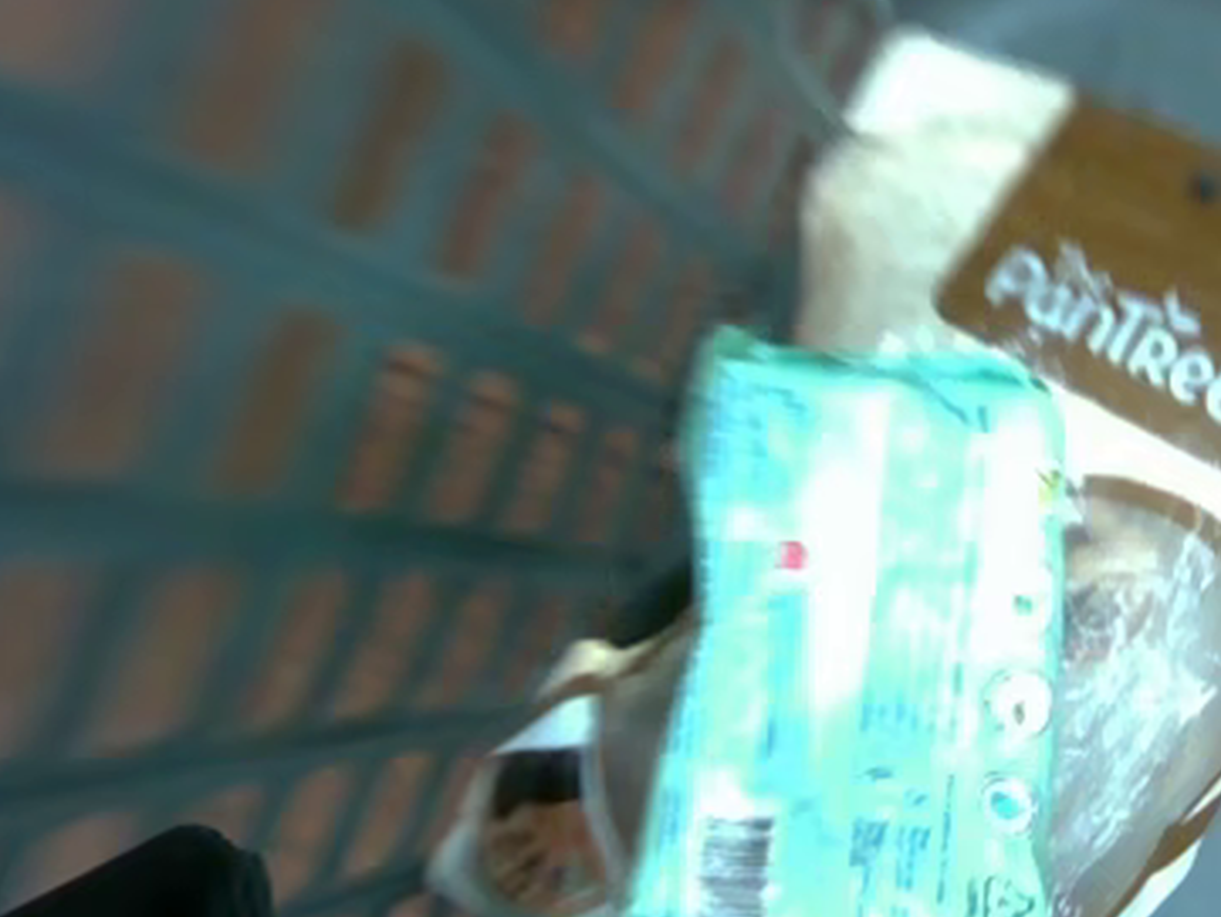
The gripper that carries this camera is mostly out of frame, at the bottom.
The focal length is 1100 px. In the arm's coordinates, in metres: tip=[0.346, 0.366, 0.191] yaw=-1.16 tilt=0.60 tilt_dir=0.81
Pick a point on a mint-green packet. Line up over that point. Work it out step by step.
Mint-green packet: at (854, 773)
Spot straight below the gripper: (915, 749)
Gap right in the picture ≈ -0.011 m
Gap up in the picture ≈ -0.005 m
Picture right, in the arm's axes = (cos(yaw), sin(yaw)) = (cos(-1.16), sin(-1.16)) = (0.399, -0.917)
Picture up, in the arm's axes = (-sin(yaw), cos(yaw)) = (0.917, 0.399)
Move = gap right × picture right + gap up × picture up = -0.011 × (0.399, -0.917) + (-0.005) × (0.917, 0.399) = (-0.009, 0.008) m
Goal = tip + move = (0.346, 0.366) + (-0.009, 0.008) = (0.337, 0.374) m
Distance to move = √((-0.009)² + 0.008²) = 0.012 m
Lined up before the move (within 0.02 m)? 0.012 < 0.02, so yes
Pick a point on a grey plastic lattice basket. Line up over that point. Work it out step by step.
Grey plastic lattice basket: at (238, 211)
Spot straight below the gripper: (915, 749)
Gap right in the picture ≈ -0.063 m
Gap up in the picture ≈ 0.067 m
Picture right, in the arm's axes = (cos(yaw), sin(yaw)) = (cos(-1.16), sin(-1.16)) = (0.399, -0.917)
Picture up, in the arm's axes = (-sin(yaw), cos(yaw)) = (0.917, 0.399)
Move = gap right × picture right + gap up × picture up = -0.063 × (0.399, -0.917) + 0.067 × (0.917, 0.399) = (0.036, 0.085) m
Goal = tip + move = (0.346, 0.366) + (0.036, 0.085) = (0.382, 0.451) m
Distance to move = √(0.036² + 0.085²) = 0.092 m
Lined up before the move (within 0.02 m)? 0.092 ≥ 0.02, so no
